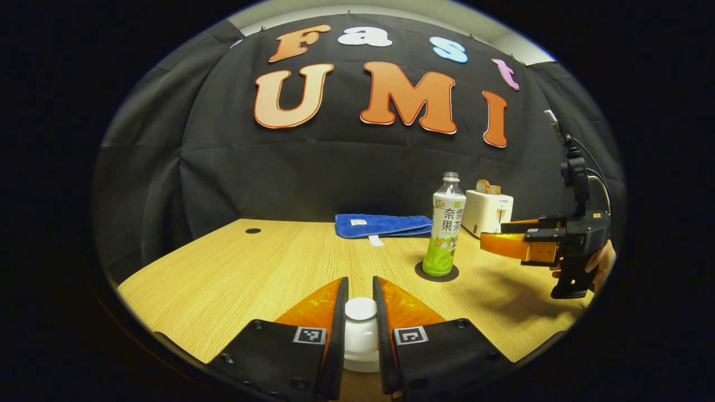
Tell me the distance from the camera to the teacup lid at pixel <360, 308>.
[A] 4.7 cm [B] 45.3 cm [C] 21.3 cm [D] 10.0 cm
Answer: [D] 10.0 cm
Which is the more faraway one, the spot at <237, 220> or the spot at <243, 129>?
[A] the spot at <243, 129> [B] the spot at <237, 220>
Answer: [B] the spot at <237, 220>
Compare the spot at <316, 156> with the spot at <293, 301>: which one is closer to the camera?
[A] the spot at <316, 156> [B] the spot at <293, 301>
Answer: [B] the spot at <293, 301>
